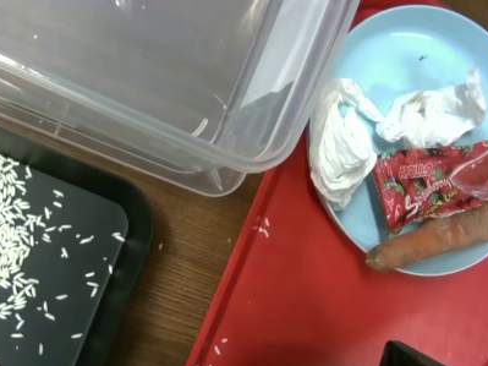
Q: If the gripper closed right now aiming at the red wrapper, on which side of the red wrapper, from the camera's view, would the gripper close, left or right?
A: left
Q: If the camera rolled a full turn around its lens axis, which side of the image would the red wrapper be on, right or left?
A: right
